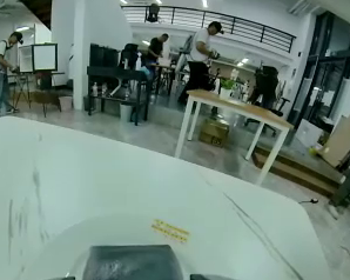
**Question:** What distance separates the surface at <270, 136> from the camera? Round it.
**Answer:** Roughly 3.6m.

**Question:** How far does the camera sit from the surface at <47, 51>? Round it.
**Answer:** The depth is 2.4m.

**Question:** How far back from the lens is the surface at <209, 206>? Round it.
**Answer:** Looks like 0.2m.

